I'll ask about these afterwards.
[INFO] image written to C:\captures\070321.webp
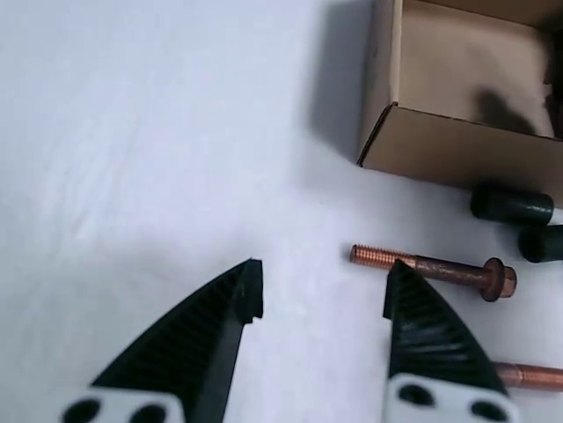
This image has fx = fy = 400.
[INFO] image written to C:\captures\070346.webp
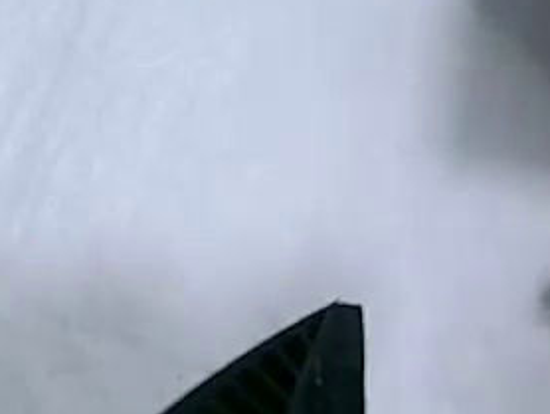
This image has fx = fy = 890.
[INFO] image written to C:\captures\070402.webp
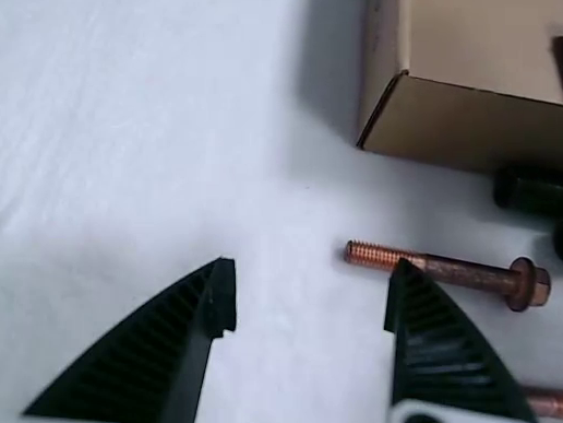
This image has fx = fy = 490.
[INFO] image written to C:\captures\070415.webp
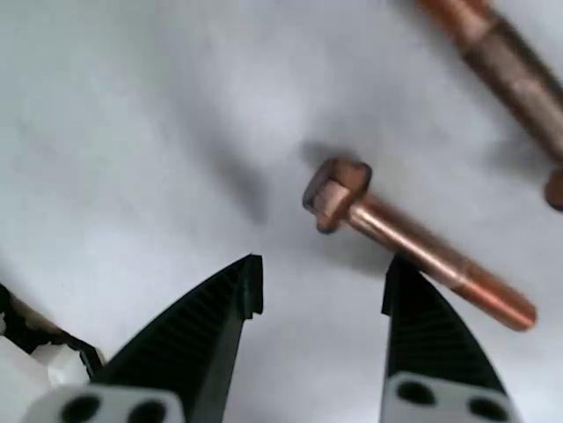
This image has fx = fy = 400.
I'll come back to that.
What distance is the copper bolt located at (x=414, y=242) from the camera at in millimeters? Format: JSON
{"result_mm": 108}
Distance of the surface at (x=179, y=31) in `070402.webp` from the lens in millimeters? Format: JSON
{"result_mm": 238}
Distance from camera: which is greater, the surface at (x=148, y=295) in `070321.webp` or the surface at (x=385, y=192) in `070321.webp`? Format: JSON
{"result": "surface at (x=385, y=192) in `070321.webp`"}
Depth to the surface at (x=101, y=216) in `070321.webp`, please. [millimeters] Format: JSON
{"result_mm": 192}
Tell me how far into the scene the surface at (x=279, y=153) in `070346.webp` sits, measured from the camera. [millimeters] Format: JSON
{"result_mm": 207}
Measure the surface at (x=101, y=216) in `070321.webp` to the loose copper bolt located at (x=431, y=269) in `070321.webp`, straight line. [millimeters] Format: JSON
{"result_mm": 158}
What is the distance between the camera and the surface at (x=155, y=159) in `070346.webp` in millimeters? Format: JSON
{"result_mm": 207}
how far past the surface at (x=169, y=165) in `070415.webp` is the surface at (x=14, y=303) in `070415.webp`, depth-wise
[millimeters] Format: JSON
{"result_mm": 84}
